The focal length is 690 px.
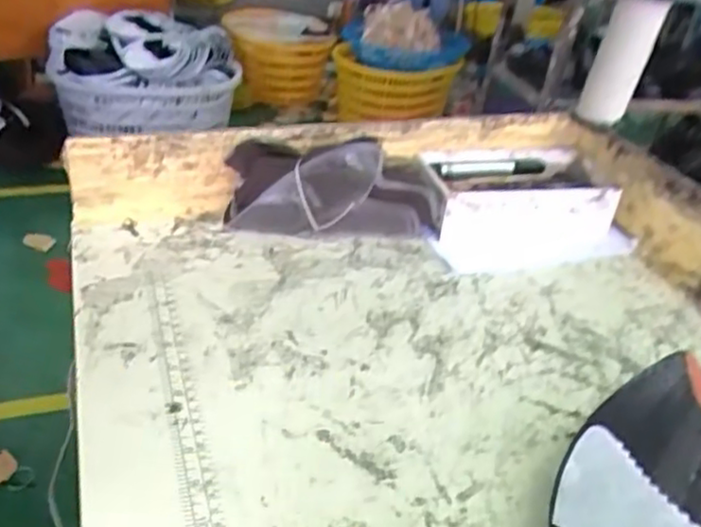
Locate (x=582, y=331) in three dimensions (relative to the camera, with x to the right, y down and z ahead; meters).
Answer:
(0.186, 0.055, 0.561)

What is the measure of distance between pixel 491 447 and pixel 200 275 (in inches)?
10.78

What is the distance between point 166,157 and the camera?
62.5 cm

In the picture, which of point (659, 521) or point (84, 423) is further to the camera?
point (84, 423)

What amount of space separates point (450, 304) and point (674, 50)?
3.827ft

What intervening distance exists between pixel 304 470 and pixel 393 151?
37.4cm

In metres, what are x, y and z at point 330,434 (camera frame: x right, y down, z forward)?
(-0.013, 0.110, 0.449)

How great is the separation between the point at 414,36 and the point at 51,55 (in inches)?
49.07

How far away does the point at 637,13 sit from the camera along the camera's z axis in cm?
64.8

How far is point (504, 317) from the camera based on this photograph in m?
0.57

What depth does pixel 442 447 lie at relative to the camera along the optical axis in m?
0.45

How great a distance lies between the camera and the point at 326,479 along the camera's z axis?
0.42m

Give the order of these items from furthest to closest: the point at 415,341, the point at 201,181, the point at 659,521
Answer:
1. the point at 201,181
2. the point at 415,341
3. the point at 659,521

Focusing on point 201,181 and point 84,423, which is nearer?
point 84,423

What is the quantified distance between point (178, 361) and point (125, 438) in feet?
0.24

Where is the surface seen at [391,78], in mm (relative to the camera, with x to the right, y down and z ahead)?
(139, -634, 2370)

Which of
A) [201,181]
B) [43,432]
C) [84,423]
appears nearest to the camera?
[84,423]

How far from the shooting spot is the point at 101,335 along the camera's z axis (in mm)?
505

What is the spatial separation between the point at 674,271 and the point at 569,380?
0.21m

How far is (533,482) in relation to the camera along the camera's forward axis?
43.4 centimetres

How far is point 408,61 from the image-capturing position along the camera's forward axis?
2432 mm

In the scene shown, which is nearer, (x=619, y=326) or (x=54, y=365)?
(x=619, y=326)

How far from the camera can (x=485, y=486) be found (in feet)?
1.40
